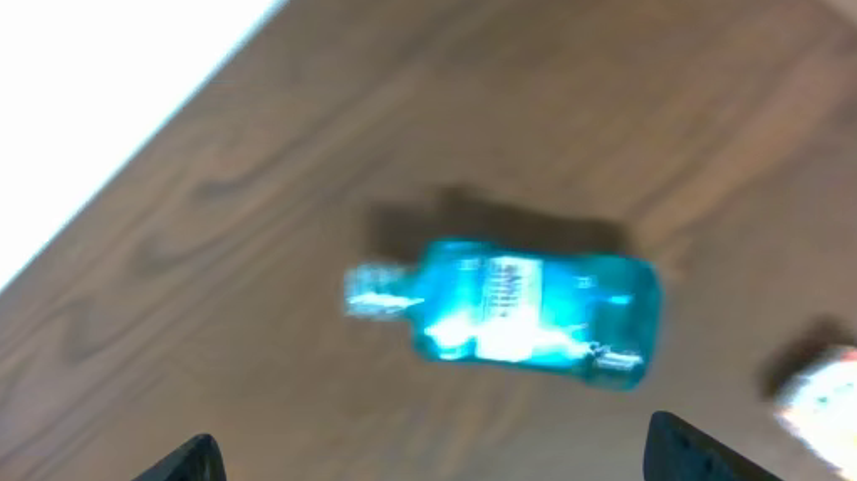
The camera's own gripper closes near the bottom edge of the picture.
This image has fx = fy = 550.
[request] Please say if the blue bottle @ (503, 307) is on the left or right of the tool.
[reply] Right
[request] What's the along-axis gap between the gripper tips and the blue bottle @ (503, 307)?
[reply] Approx. 20.0 centimeters
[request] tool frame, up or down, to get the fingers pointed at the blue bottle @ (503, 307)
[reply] Down
